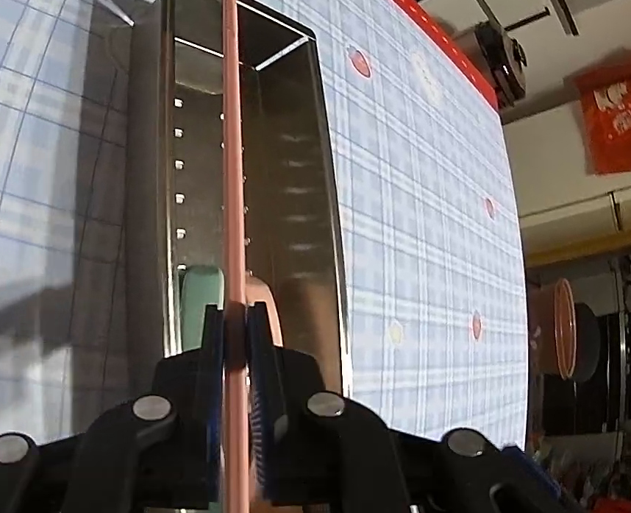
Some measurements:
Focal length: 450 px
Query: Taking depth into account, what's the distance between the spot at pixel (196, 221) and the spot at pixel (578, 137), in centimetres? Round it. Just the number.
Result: 186
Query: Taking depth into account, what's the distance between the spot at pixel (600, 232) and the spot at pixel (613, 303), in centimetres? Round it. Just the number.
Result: 158
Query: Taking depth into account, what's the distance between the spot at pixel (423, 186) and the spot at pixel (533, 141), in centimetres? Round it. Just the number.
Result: 165
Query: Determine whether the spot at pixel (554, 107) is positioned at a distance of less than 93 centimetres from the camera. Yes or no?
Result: No.
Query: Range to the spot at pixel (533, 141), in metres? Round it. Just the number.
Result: 1.74
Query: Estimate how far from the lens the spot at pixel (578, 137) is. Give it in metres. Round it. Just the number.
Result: 1.59
